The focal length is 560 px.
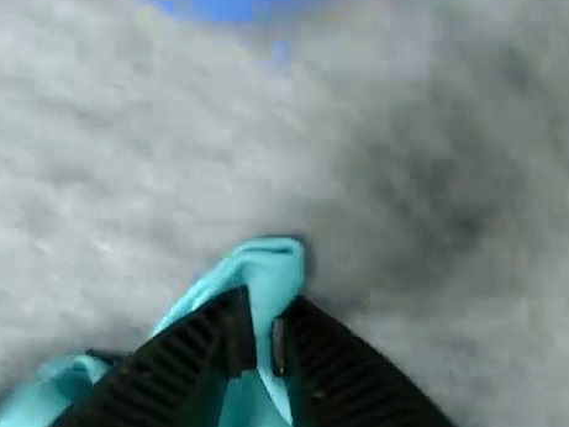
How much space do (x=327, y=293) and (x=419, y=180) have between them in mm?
33

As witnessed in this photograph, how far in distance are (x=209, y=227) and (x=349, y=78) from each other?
1.64 inches

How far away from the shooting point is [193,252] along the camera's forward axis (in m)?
0.116

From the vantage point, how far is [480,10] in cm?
7.9

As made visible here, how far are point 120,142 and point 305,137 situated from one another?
0.033 m

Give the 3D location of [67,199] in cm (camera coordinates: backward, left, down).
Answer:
(-11.0, 4.3, -0.3)

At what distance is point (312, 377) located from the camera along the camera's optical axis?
0.100 metres

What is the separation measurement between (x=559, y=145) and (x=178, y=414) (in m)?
0.076

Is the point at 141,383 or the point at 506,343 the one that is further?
the point at 506,343

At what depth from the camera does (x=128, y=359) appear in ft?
0.338

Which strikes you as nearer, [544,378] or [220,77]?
[220,77]

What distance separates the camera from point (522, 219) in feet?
0.335

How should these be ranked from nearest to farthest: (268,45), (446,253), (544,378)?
(268,45), (446,253), (544,378)

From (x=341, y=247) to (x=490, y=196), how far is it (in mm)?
29

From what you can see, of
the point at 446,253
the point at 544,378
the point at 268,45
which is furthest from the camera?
the point at 544,378

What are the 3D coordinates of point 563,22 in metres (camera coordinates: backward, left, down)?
(-0.079, -0.039, -0.027)

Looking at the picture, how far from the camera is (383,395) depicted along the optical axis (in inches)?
3.70

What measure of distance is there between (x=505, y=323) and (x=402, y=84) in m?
0.061

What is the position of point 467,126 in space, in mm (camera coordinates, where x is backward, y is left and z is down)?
(-91, -30, -14)

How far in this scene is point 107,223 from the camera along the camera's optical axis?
113 mm

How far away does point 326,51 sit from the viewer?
0.085 metres

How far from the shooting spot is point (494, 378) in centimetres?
13.2
